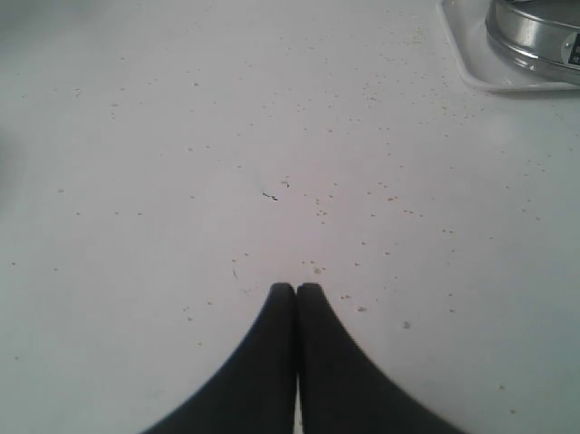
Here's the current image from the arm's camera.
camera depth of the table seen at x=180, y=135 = 38.4 centimeters.
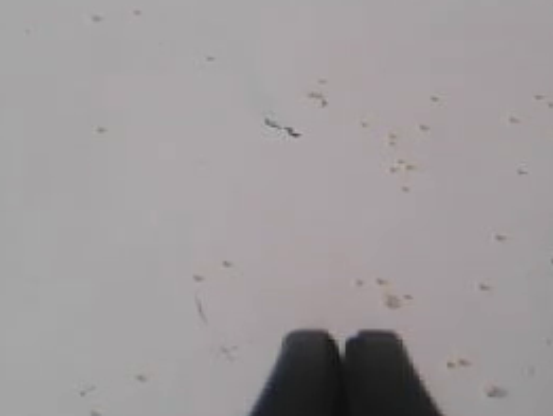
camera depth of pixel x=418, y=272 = 28.0 centimeters.
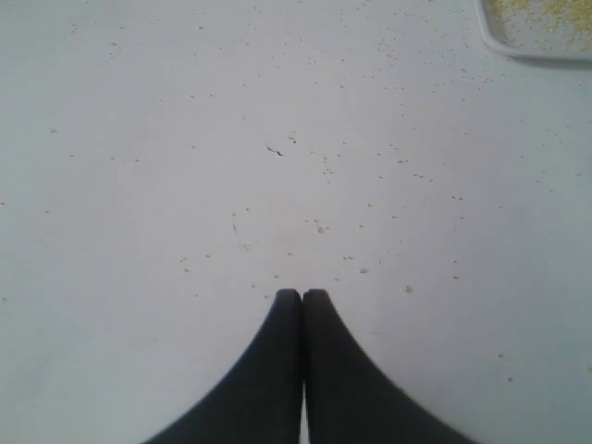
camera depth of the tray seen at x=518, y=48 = 38.5 centimeters.
